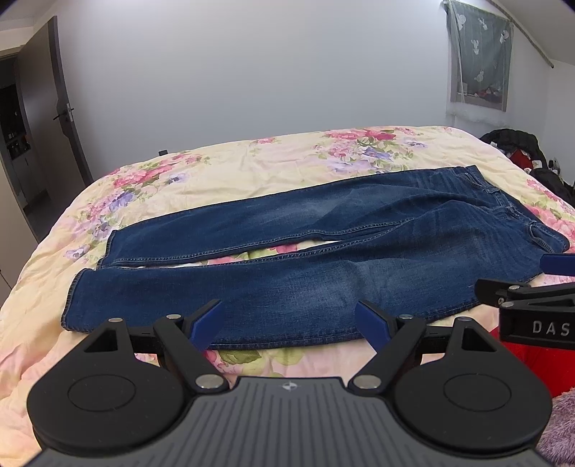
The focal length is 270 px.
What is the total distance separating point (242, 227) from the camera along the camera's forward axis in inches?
22.19

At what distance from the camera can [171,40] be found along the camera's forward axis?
4.921 ft

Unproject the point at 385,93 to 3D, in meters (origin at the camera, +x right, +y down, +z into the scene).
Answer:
(0.785, -1.189, 1.853)

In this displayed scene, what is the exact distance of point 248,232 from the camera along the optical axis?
54.6 centimetres

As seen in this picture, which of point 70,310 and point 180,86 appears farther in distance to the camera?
point 180,86

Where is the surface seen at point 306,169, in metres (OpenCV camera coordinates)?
(0.051, -0.204, 0.755)

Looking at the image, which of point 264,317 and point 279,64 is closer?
point 264,317

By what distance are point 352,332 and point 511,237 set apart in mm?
402

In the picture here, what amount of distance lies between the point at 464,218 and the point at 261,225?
41.3 centimetres

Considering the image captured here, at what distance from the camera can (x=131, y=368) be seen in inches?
2.30

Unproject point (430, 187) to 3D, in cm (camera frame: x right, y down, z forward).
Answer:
(36.5, -13.5, 61.4)

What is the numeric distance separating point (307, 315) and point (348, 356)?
0.083m

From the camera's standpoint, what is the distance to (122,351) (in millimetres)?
67

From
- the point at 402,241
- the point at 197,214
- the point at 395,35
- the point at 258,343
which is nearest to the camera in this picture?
the point at 258,343

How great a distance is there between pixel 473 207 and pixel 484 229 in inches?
2.63

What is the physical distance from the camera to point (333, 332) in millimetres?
341

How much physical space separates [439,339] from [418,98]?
2419mm

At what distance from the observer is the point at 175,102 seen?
181.9 centimetres

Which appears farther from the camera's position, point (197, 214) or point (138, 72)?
point (138, 72)

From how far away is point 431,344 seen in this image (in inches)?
3.46

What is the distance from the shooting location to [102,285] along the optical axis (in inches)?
14.97

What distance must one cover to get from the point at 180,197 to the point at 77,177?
201.6 centimetres

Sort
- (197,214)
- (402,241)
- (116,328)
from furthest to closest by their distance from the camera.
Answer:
1. (197,214)
2. (402,241)
3. (116,328)
